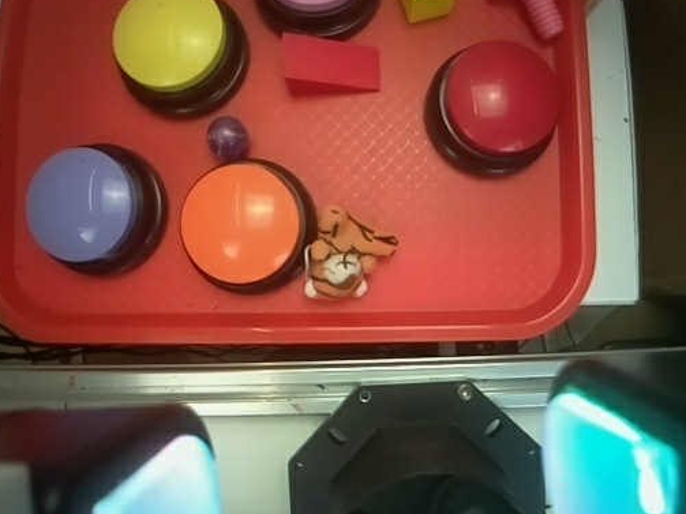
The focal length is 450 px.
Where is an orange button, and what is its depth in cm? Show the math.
Position in the image: (243, 220)
Edge pixels: (188, 193), (302, 255)
Size in pixels = √((302 − 188)² + (255 − 193)²) = 130 px
True size ≈ 7.7 cm
Distance from the camera = focal length × true size / size in pixels = 450 × 7.7 / 130 = 26.7 cm
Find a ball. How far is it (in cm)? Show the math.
Position in the image: (229, 138)
Edge pixels: (207, 139), (248, 139)
Size in pixels = 248 − 207 = 41 px
True size ≈ 2.5 cm
Distance from the camera = focal length × true size / size in pixels = 450 × 2.5 / 41 = 27.4 cm
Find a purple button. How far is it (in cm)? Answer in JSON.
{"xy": [82, 203], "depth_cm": 25.7}
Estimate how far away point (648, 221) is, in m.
0.310
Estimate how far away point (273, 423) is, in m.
0.283
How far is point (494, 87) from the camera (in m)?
0.266
